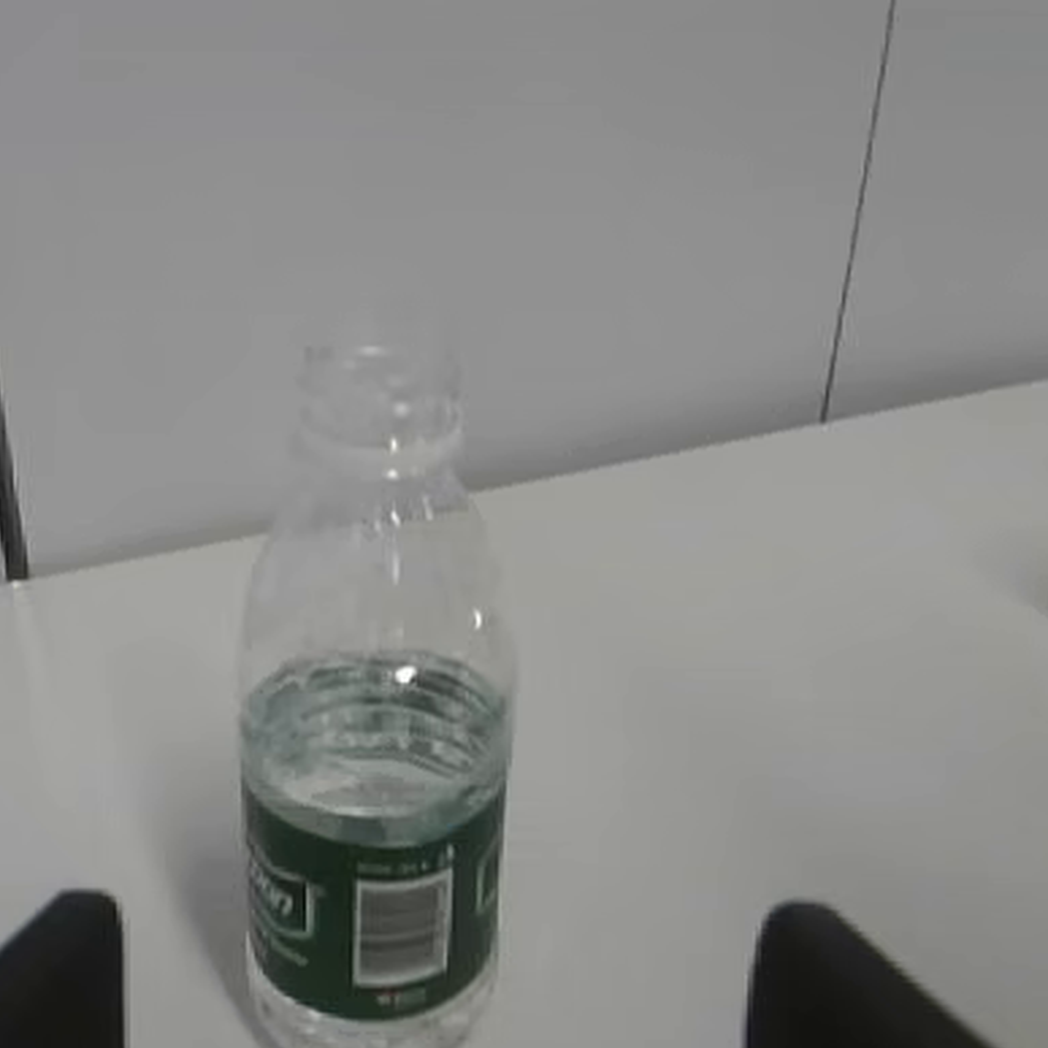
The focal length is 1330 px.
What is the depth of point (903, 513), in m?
0.575
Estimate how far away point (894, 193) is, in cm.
63.2
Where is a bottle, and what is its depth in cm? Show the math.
Location: (380, 656)
Edge pixels: (242, 708), (513, 708)
Apparent size = 513 - 242 = 271 px
Actual size ≈ 5.7 cm
Depth = focal length * actual size / apparent size = 1330 * 5.7 / 271 = 28.0 cm
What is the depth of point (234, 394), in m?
0.528
